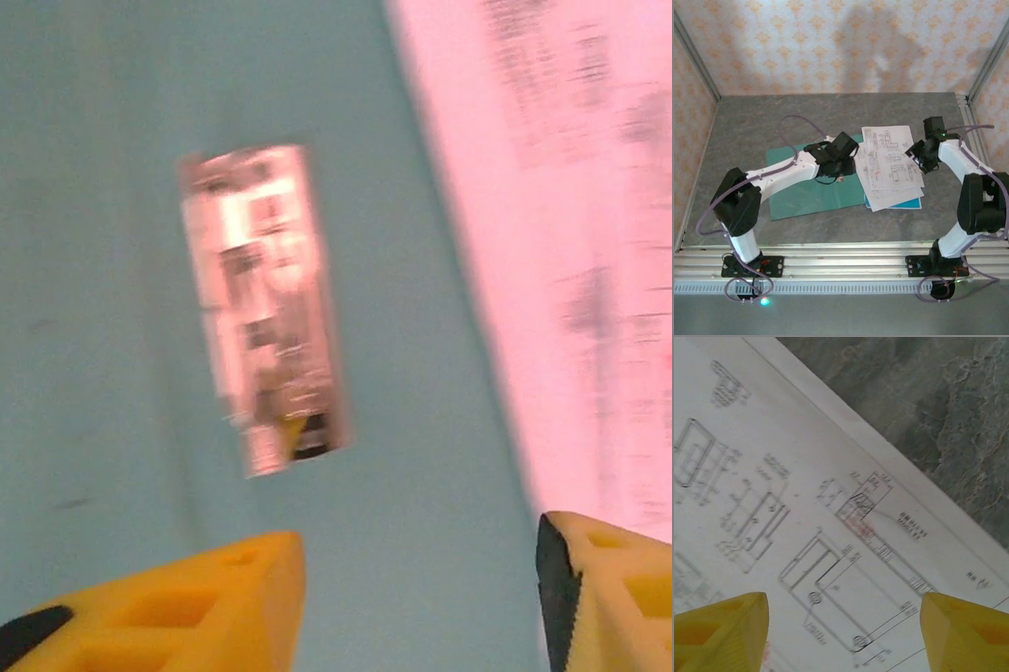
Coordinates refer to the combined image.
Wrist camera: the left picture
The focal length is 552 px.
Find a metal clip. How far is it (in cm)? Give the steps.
Position in the image: (262, 309)
Opposite edges: (238, 150), (297, 458)
Size in pixels = √((297 - 238)² + (458 - 150)²) = 314 px
Actual size ≈ 10.0 cm
Distance from the camera = focal length · actual size / size in pixels = 552 · 10.0 / 314 = 17.6 cm
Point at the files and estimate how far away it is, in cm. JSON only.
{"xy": [671, 252], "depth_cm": 21.1}
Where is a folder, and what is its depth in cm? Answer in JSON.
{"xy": [636, 309], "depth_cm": 20.8}
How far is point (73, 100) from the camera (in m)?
0.161
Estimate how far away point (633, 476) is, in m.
0.209
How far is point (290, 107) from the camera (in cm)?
17.6
